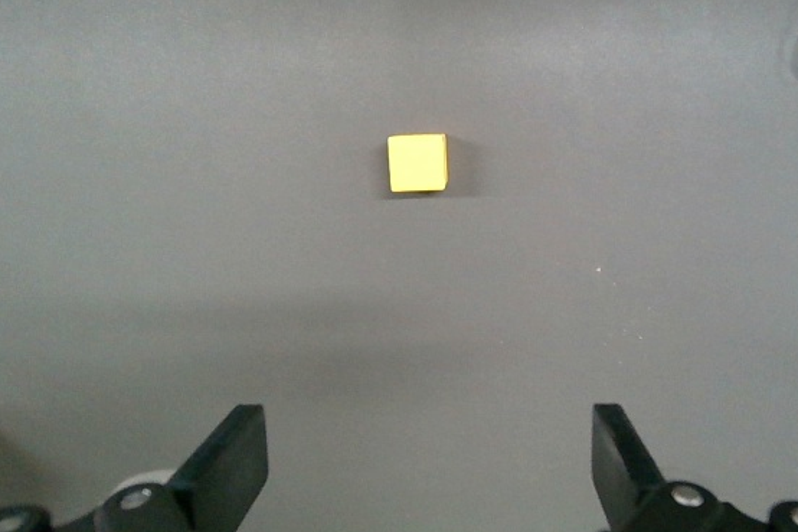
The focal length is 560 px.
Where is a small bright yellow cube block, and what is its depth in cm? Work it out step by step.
Pixel: (417, 156)
Opposite edges: (389, 164), (447, 162)
Apparent size = sqrt((447 - 389)^2 + (164 - 162)^2) = 58 px
Physical size: about 5.2 cm
Depth = focal length * physical size / apparent size = 560 * 5.2 / 58 = 50.2 cm
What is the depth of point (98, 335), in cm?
60.1
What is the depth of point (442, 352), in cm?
59.2
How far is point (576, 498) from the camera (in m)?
0.615
